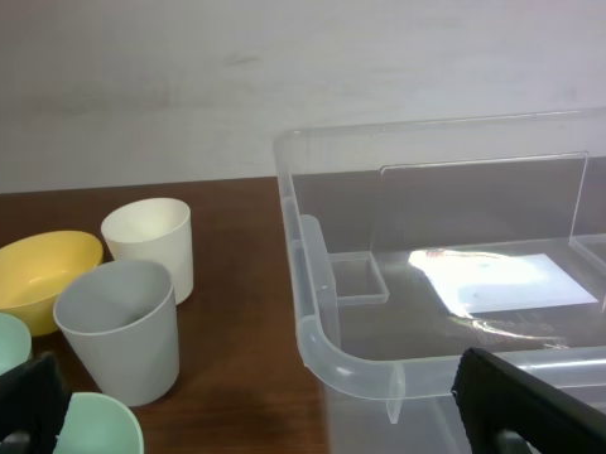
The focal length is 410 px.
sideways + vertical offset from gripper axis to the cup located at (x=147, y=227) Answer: To line the gripper up with the cup located at (x=147, y=227) in its own frame, it should move 10.9 centimeters left and 9.4 centimeters down.
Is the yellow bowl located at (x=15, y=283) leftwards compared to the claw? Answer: yes
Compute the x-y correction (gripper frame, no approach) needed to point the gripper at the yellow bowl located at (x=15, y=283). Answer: Move the gripper 24.6 centimeters left and 15.2 centimeters down.
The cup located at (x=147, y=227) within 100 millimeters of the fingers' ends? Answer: no
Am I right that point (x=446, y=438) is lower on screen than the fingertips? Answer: Yes.
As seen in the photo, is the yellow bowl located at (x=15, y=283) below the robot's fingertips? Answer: No.
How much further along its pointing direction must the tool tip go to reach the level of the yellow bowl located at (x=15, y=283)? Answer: 26.4 centimeters in the pointing direction.
